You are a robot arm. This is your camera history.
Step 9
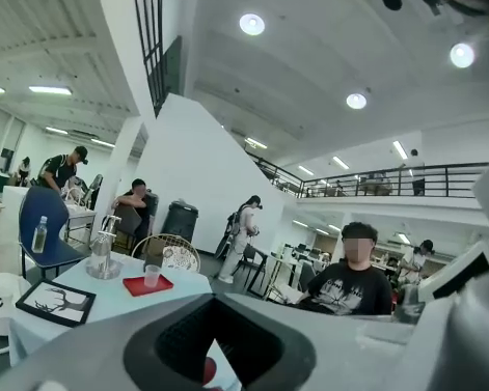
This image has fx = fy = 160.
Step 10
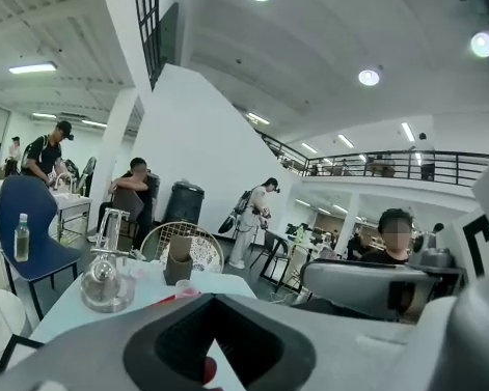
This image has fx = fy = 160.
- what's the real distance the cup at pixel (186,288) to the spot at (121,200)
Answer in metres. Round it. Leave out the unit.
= 1.6
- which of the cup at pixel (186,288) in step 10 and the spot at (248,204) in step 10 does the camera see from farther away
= spot at (248,204) in step 10
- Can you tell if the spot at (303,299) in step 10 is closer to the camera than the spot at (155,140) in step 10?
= Yes.
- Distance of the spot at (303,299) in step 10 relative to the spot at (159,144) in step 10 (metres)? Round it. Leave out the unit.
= 3.6
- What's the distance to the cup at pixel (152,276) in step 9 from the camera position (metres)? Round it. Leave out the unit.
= 0.5
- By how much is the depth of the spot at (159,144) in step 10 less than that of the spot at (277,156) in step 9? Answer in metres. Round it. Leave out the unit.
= 4.5
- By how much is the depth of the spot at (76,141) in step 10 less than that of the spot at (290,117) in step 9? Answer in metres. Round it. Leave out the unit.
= 2.9
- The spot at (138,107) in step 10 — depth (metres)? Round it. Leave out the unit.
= 2.5
